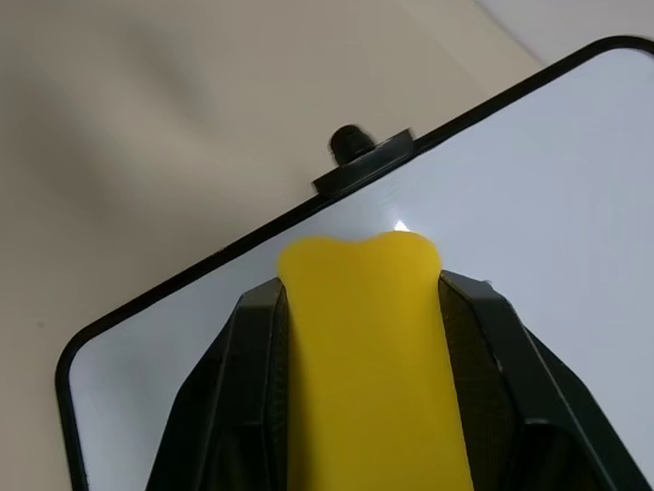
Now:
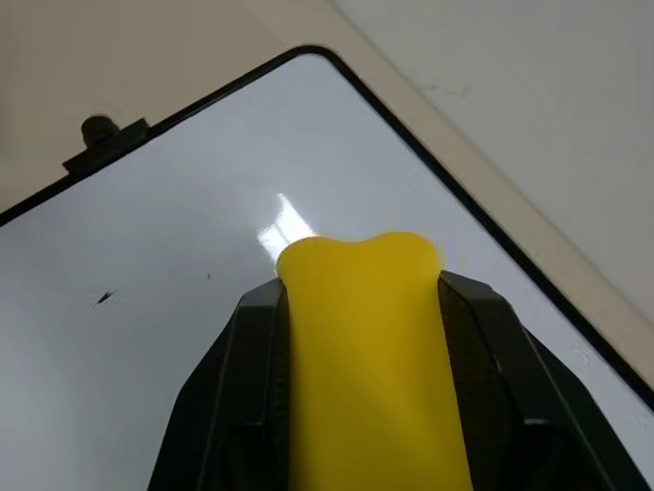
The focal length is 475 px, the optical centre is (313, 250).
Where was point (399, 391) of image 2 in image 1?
moved
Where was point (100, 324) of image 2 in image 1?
hidden
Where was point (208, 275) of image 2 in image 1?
hidden
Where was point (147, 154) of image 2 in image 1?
[420, 162]
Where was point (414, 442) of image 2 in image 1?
moved
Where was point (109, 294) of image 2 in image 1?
hidden
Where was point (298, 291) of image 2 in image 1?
moved
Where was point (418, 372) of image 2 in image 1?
moved
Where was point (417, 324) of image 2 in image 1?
moved
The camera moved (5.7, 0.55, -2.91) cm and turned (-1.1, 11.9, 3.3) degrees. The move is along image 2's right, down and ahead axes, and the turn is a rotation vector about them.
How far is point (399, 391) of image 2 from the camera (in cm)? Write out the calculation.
Match in image 1: it moved, so can't triangulate
Estimated depth ~ 8.4 cm
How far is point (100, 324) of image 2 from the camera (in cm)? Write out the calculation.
Match in image 1: hidden, so can't triangulate
Estimated depth ~ 14.2 cm
